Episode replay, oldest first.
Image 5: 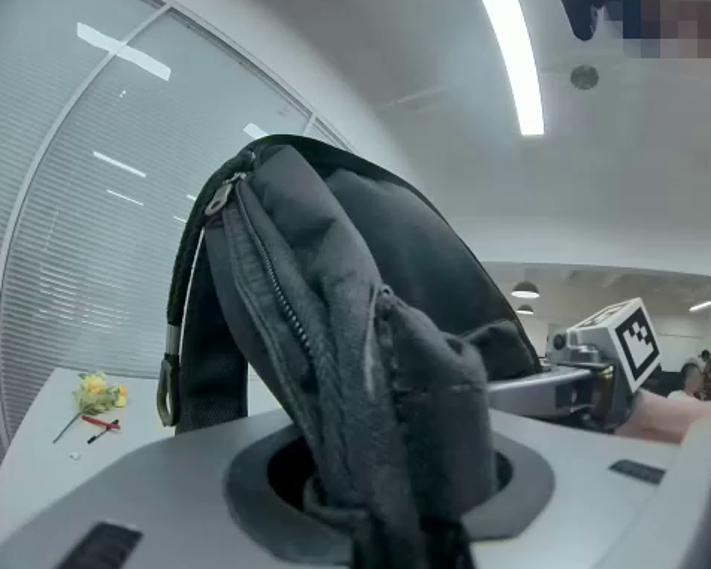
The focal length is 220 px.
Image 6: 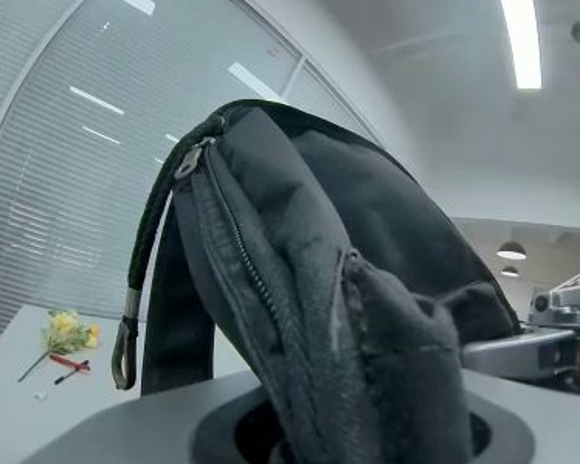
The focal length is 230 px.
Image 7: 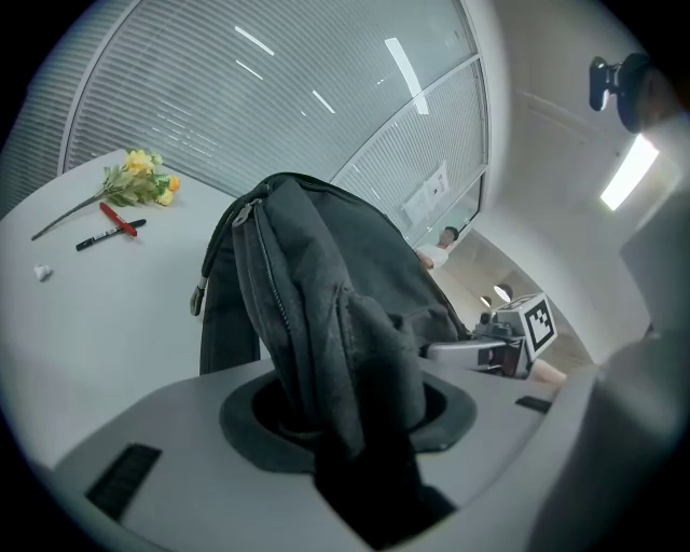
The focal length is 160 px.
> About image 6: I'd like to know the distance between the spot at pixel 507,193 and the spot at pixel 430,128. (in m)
1.19 m
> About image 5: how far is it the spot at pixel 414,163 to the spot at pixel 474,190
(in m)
0.91 m
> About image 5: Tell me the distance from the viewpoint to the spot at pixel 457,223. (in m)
2.71 m
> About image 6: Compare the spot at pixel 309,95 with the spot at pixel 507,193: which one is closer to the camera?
the spot at pixel 309,95
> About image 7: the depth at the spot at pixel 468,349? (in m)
0.15 m
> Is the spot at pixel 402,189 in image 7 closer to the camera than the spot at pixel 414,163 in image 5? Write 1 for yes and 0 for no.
1
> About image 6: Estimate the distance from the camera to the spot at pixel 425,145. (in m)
2.47 m
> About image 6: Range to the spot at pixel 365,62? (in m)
1.68 m
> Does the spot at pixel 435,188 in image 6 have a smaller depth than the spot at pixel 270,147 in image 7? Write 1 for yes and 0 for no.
0
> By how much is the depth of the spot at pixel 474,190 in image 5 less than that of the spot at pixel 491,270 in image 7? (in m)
0.49 m
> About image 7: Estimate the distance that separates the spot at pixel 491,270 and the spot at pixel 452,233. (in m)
2.44 m
